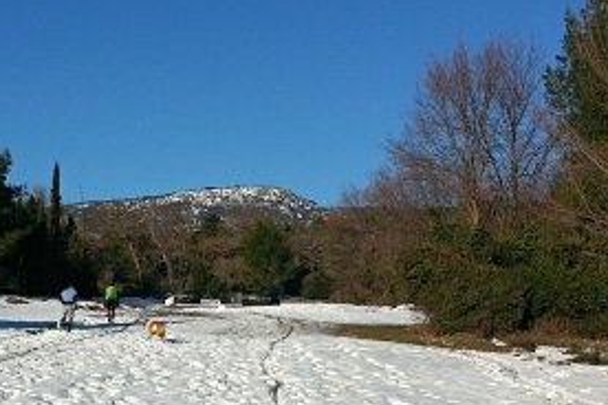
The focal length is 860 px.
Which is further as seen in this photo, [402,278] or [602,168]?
[402,278]

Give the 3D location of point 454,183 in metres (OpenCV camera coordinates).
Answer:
(6.61, -0.78, 39.64)

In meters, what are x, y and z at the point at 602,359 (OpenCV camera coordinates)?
(6.08, 3.27, 18.49)

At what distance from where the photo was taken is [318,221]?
77935 millimetres

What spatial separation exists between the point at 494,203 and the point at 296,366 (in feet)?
80.6

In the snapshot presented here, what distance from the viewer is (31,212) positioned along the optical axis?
51482 millimetres

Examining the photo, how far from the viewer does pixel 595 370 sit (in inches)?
678

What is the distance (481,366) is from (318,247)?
191 ft

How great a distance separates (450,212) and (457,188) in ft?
5.77

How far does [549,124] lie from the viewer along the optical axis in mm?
31405

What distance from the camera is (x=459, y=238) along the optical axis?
2815 centimetres

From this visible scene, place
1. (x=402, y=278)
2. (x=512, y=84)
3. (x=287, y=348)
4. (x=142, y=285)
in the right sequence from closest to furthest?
(x=287, y=348)
(x=402, y=278)
(x=512, y=84)
(x=142, y=285)

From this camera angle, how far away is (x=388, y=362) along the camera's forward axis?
17648 mm

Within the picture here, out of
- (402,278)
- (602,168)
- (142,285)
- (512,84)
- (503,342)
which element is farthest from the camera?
(142,285)

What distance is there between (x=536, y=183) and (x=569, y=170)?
19299 millimetres

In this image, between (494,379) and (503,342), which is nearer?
(494,379)

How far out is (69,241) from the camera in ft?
207

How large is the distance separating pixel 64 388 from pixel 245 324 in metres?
19.8

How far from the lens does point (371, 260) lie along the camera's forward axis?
60374mm

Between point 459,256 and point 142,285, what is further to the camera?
point 142,285

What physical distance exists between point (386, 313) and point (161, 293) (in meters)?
32.0

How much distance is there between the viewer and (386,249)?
53.3 m

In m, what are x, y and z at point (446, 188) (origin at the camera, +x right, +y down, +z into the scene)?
(6.43, -0.60, 40.94)
